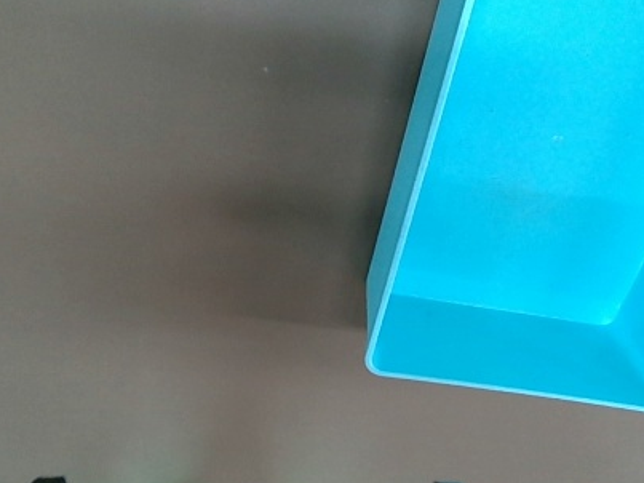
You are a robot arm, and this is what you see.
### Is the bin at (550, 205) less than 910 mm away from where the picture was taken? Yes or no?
yes

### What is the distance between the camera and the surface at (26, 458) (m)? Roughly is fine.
0.60 m, roughly.

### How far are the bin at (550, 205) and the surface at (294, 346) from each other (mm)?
They're about 242 mm apart.

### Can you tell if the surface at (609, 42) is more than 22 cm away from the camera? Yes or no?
yes

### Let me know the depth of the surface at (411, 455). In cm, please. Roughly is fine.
Roughly 61 cm from the viewpoint.

